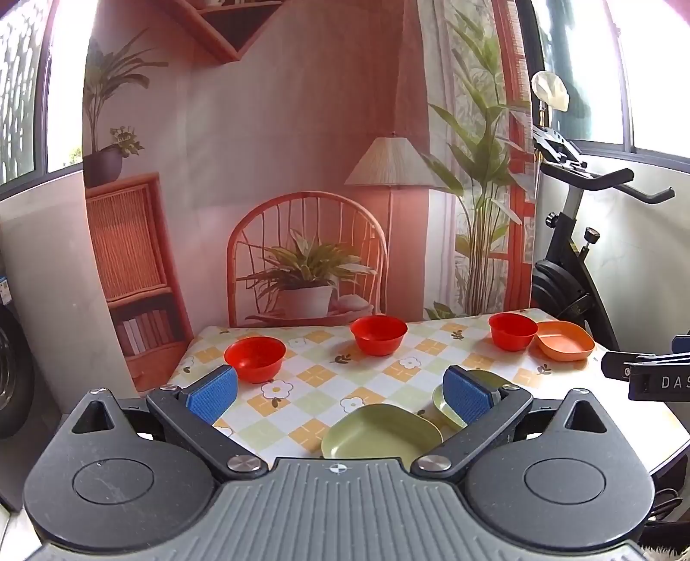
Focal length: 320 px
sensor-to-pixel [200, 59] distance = 55 centimeters
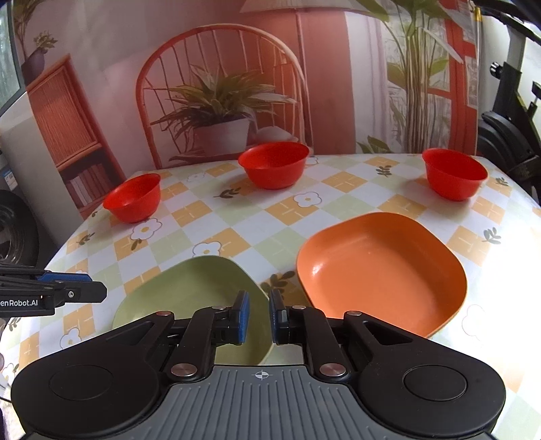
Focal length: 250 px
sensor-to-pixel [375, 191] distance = 36 centimeters
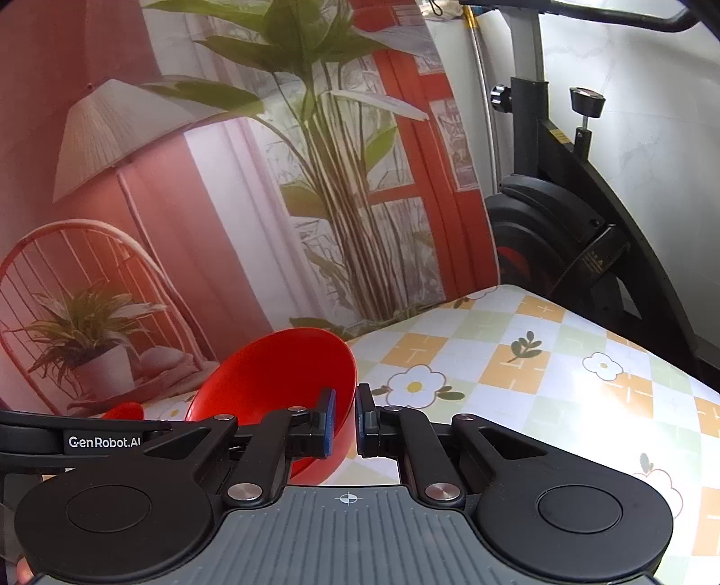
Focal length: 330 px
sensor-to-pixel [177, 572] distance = 3 centimeters
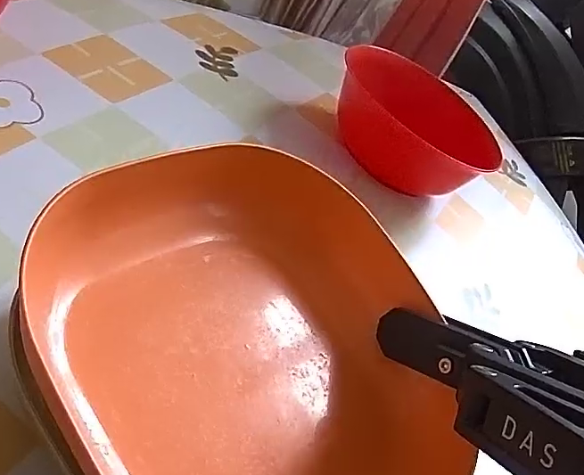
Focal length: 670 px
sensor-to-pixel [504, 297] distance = 41 centimeters
